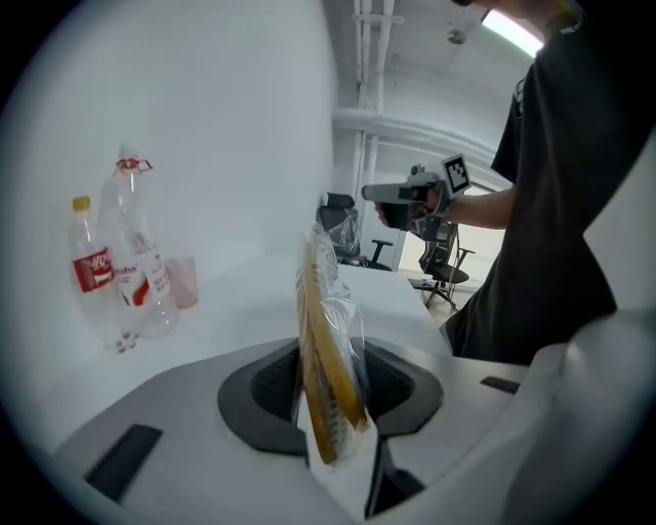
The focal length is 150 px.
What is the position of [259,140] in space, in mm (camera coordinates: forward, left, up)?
(449, 249, 442)

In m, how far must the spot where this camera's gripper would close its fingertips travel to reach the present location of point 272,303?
0.263

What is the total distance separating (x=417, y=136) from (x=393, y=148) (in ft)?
1.348

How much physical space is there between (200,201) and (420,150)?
2545 millimetres

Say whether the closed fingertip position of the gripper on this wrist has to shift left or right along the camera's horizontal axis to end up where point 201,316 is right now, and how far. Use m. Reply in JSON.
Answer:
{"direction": "left", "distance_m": 0.265}

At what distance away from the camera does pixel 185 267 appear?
257 mm

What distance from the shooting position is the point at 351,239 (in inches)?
65.08

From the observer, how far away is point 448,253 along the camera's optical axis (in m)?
1.851

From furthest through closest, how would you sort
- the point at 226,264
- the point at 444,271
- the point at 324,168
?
the point at 444,271
the point at 324,168
the point at 226,264

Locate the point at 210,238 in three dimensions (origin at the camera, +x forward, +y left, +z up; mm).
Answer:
(357, 319, 66)

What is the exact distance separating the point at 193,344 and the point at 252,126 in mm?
624

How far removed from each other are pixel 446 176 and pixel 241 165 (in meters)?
0.534

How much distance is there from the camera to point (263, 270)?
0.487 meters

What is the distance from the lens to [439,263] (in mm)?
1826

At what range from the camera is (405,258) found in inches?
93.24

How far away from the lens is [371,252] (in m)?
2.154

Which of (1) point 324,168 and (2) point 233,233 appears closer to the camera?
(2) point 233,233

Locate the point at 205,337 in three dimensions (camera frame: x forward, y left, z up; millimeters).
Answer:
(211, 213, -130)

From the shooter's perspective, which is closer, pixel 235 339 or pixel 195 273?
pixel 235 339

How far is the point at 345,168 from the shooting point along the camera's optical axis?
1.859m

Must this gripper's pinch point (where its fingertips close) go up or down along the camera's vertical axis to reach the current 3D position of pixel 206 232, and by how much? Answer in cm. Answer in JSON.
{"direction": "up", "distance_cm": 13.3}

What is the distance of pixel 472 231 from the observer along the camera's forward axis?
190.1 centimetres

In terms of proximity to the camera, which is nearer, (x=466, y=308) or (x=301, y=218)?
(x=466, y=308)

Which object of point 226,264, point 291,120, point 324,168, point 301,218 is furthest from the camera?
point 324,168

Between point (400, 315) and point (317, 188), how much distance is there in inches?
51.61

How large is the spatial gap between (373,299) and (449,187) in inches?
11.94

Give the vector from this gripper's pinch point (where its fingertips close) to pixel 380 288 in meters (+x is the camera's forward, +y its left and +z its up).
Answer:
(0.343, -0.150, -0.026)
